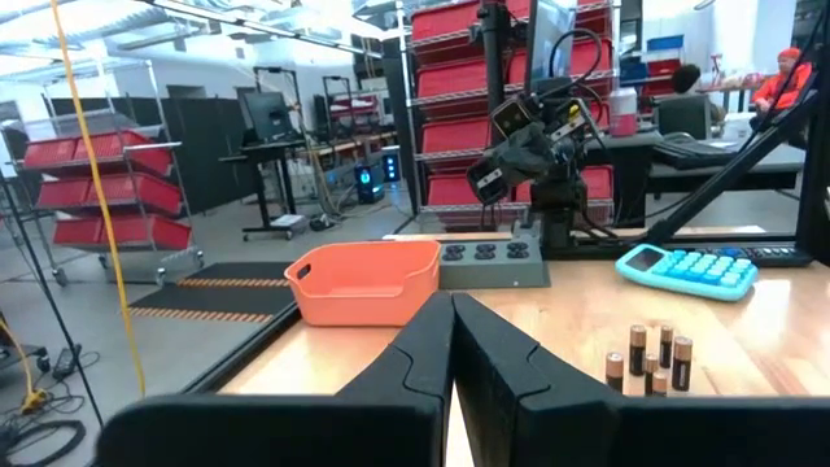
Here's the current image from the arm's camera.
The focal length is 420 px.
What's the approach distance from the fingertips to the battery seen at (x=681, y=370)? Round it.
Around 8in forward.
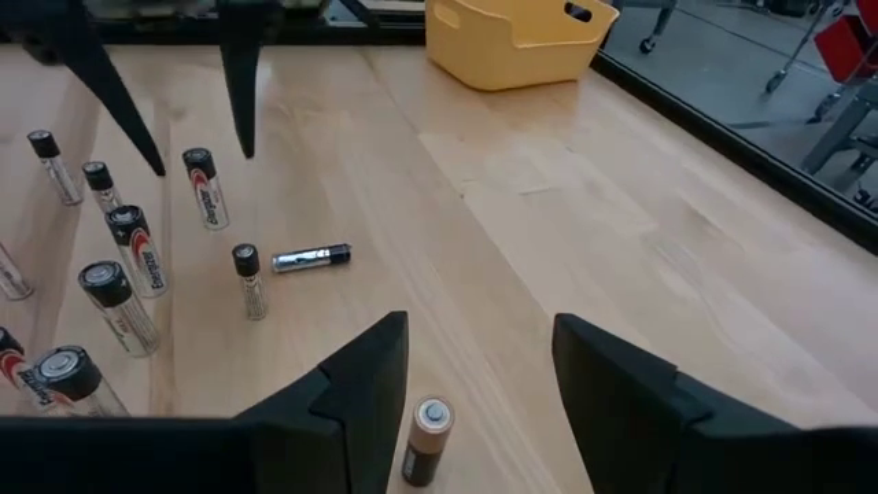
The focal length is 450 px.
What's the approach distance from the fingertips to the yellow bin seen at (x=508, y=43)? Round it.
Around 15in forward.
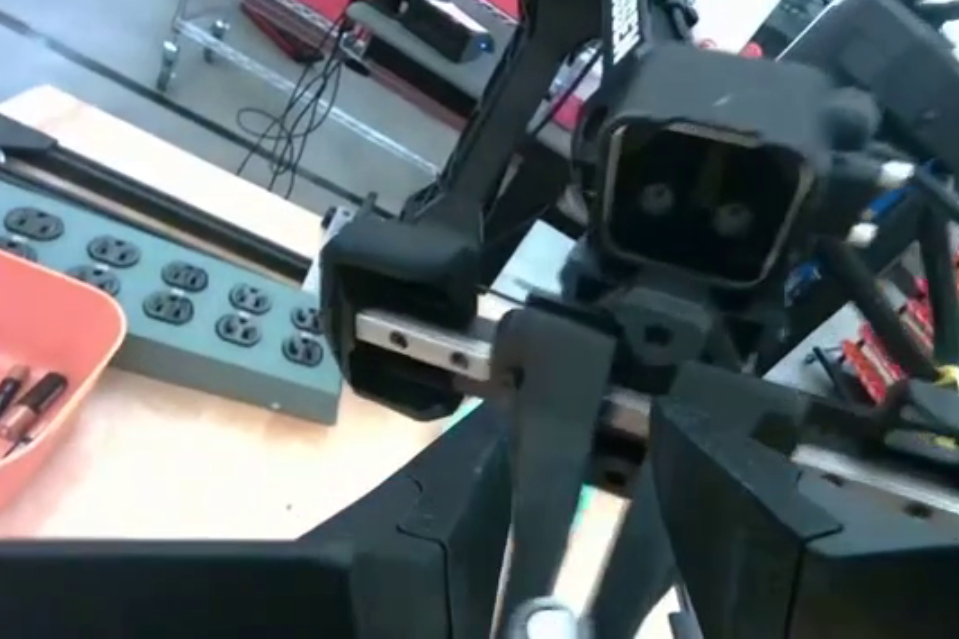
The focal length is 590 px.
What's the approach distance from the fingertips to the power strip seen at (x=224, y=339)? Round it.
Around 13in forward.
